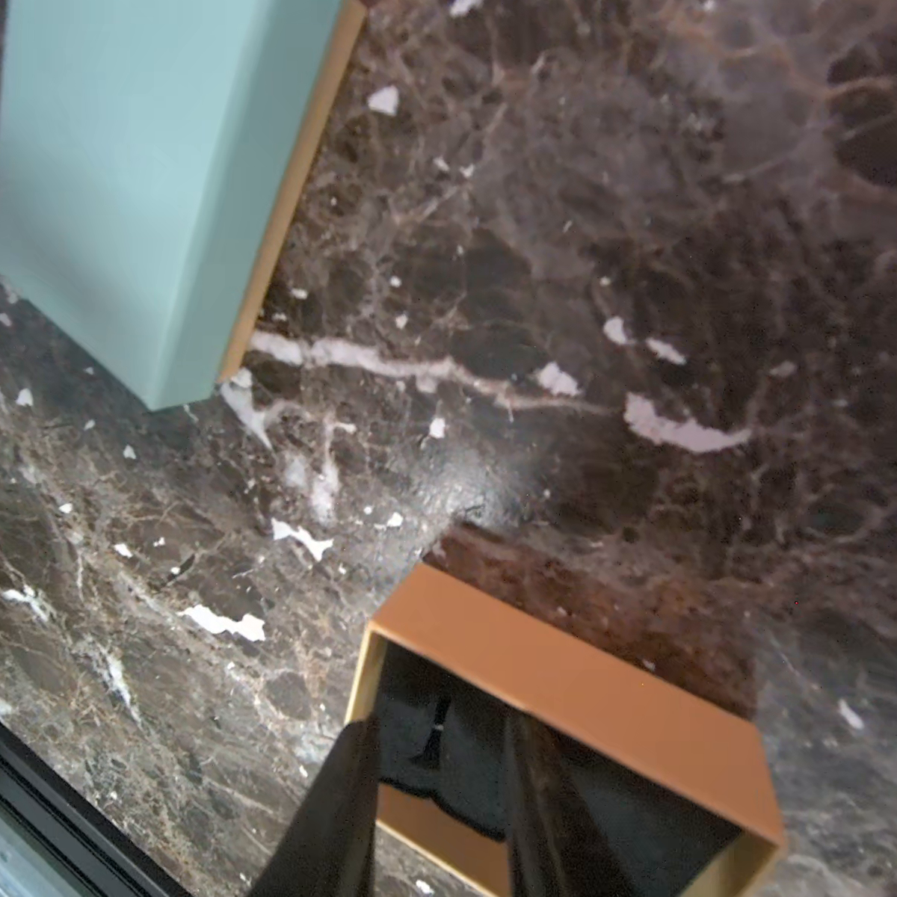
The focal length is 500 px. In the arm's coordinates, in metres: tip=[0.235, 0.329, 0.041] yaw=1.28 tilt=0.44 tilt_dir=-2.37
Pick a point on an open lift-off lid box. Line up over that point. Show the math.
Open lift-off lid box: pixel (563, 644)
Where the gripper would land: (458, 705)
Error right in the picture ≈ 0.020 m
Error up in the picture ≈ 0.011 m
Picture right, in the arm's axes = (cos(yaw), sin(yaw)) = (cos(1.28), sin(1.28)) = (0.287, 0.958)
Picture up, in the arm's axes = (-sin(yaw), cos(yaw)) = (-0.958, 0.287)
Move = error right · picture right + error up · picture up = 0.020 · (0.287, 0.958) + 0.011 · (-0.958, 0.287) = (-0.005, 0.022) m
Goal = tip + move = (0.235, 0.329) + (-0.005, 0.022) = (0.230, 0.351) m
Length of the move = √((-0.005)² + 0.022²) = 0.023 m
Already lined up (within 0.02 m)? 0.023 ≥ 0.02, so no
